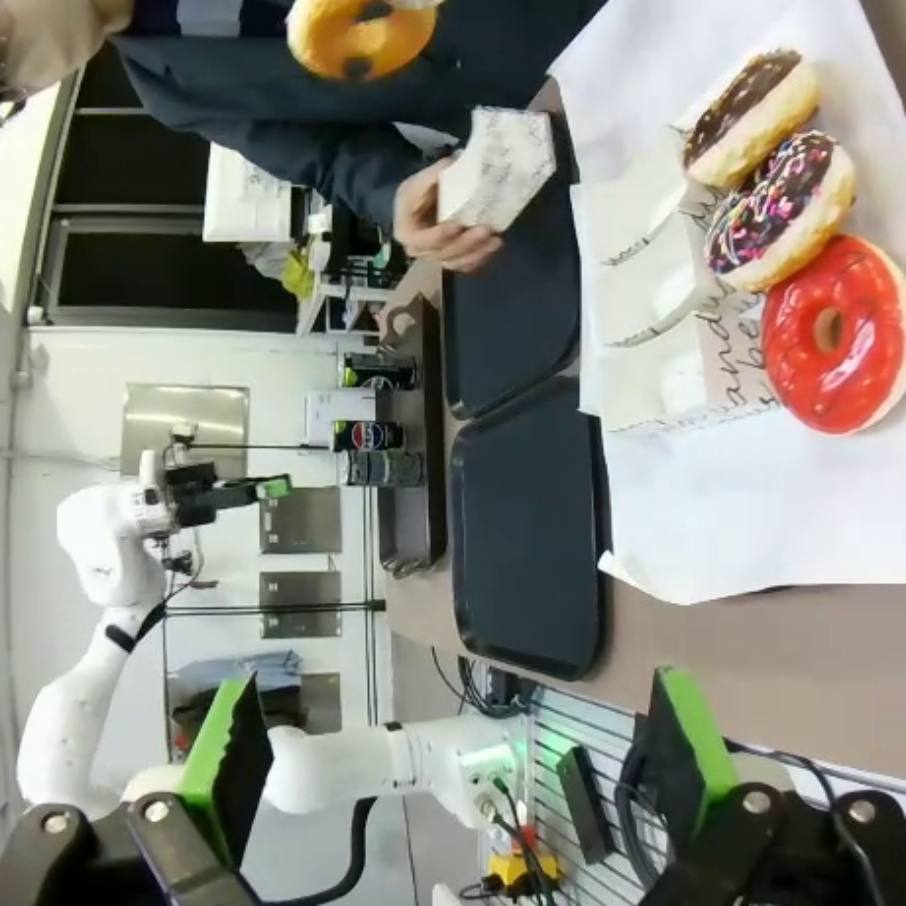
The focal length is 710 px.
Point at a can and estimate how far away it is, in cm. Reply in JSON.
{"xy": [376, 372], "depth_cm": 102.4}
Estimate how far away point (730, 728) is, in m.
0.41
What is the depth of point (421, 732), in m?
1.04
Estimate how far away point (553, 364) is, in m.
0.65
